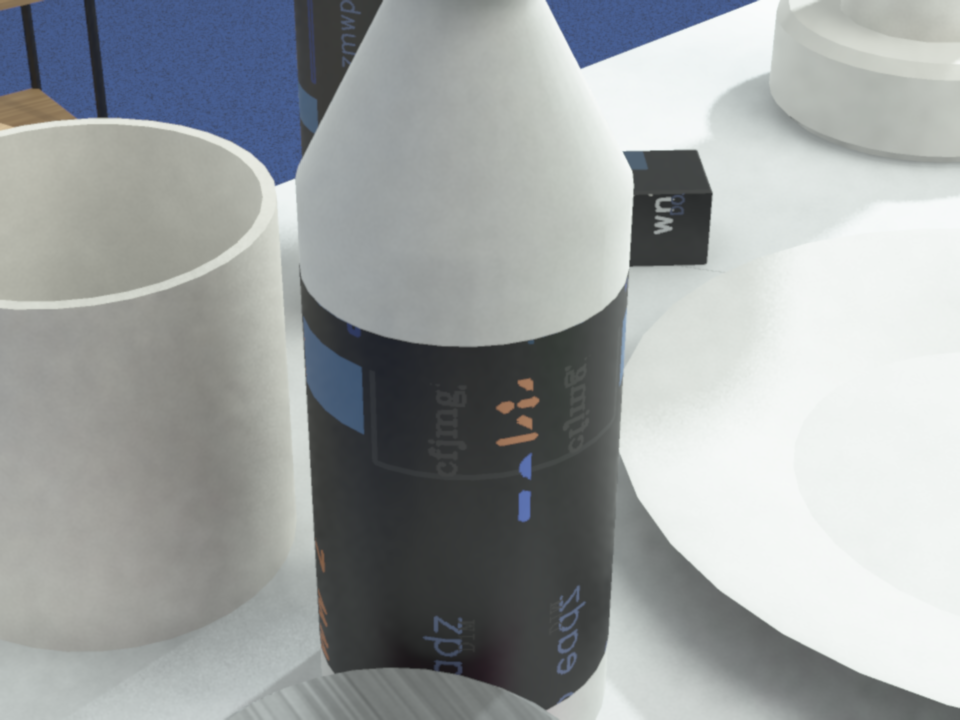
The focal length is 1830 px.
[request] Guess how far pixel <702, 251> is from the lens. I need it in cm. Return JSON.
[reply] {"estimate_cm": 54.4}
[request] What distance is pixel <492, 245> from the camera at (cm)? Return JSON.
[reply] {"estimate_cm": 30.4}
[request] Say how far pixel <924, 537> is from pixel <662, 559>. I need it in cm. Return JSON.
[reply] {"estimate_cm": 6.2}
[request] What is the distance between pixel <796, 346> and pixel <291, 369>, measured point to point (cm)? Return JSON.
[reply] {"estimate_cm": 13.6}
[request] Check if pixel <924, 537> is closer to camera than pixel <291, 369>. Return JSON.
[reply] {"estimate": true}
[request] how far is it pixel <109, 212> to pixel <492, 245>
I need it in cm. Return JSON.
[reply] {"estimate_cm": 16.1}
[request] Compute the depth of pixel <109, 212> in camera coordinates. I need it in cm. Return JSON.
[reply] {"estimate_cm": 43.7}
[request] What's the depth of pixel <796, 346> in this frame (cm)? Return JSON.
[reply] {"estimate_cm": 49.0}
